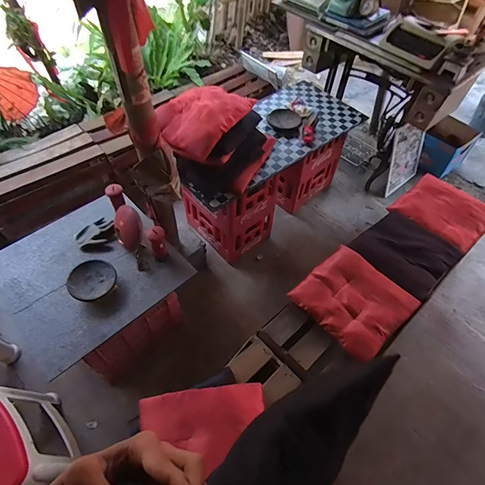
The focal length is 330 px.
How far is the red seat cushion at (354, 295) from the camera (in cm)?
120.8
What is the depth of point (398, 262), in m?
1.295
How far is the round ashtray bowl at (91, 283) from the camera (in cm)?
116.8
